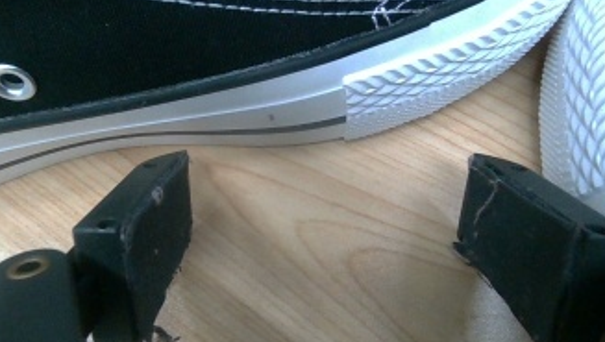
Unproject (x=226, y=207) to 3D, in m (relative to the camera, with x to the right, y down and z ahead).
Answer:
(-0.020, 0.010, 0.108)

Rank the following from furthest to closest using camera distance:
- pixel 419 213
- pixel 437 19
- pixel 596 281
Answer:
pixel 419 213
pixel 437 19
pixel 596 281

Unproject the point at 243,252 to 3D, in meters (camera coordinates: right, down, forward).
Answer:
(-0.015, 0.021, 0.102)

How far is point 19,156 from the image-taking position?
3.79 inches

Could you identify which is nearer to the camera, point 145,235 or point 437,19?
point 145,235

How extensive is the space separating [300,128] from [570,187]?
0.066m

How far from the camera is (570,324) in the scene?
2.69 inches

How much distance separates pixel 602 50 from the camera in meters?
0.095

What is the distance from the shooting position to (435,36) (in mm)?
90

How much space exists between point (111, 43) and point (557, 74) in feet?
0.360

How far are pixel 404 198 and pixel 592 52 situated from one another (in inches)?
2.22

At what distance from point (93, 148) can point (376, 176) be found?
0.080 m

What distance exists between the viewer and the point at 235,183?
0.111 m

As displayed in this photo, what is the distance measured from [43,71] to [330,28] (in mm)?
59

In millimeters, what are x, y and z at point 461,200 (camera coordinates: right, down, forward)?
(43, 8, 111)

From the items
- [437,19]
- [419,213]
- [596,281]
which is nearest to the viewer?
[596,281]

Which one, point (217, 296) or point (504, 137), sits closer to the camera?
point (217, 296)

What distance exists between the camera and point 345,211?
0.108m

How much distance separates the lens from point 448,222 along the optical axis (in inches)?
4.25

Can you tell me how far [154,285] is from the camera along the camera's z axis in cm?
7.1

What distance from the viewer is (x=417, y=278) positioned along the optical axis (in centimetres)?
10.1

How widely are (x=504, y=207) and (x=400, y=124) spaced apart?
48 mm

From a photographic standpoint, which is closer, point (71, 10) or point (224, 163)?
point (71, 10)
